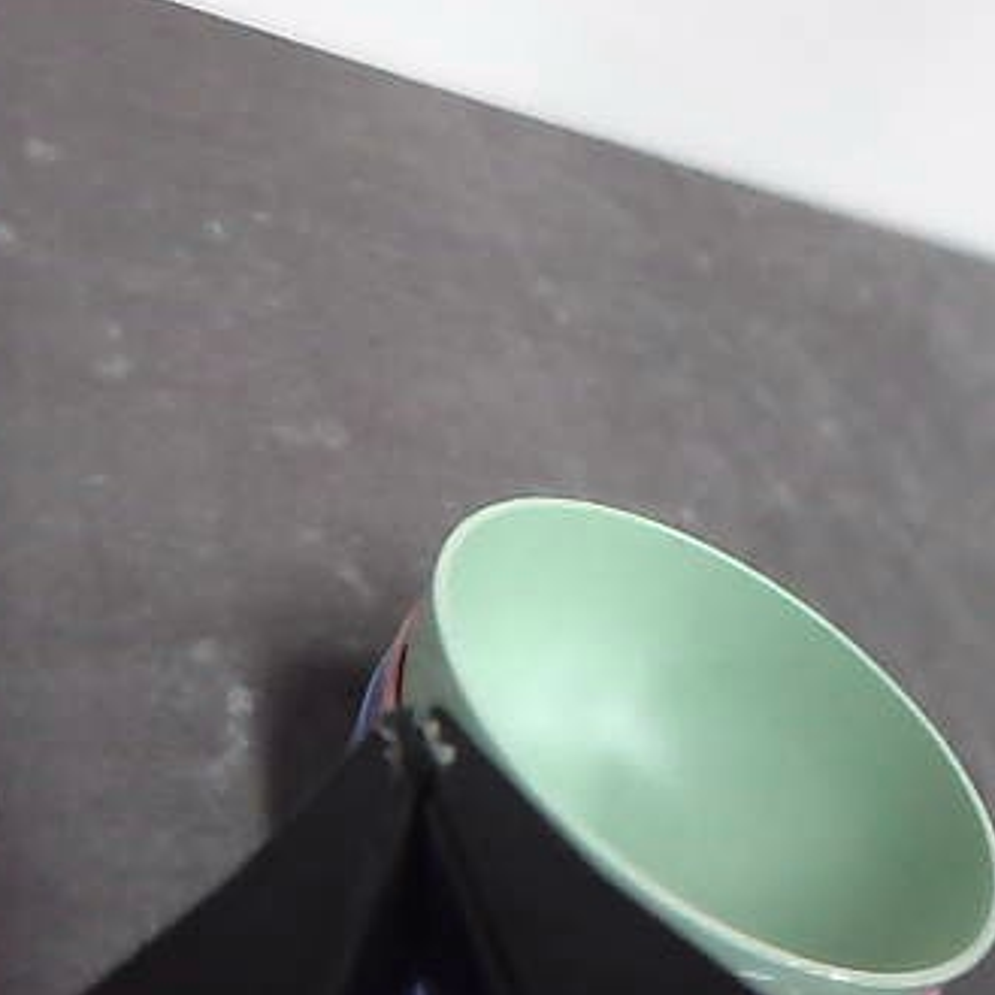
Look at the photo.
Q: Right or left: which way to slide the gripper toward the green bowl located at (712, 763)?
A: right
Q: How far forward, along the gripper's axis, is the green bowl located at (712, 763) from the tips of the jaws?
A: 22.2 centimeters
Q: From the camera's perspective on the wrist, up or down to point at the green bowl located at (712, 763)?
A: down
